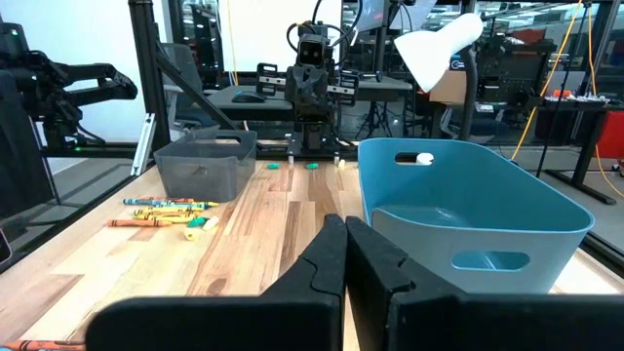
1. Would the gripper still be short of the teal bin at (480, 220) after advancing 700 mm in the direction it points? Answer yes or no.
no
2. Sideways adjustment for the teal bin?
217 mm to the right, approximately.
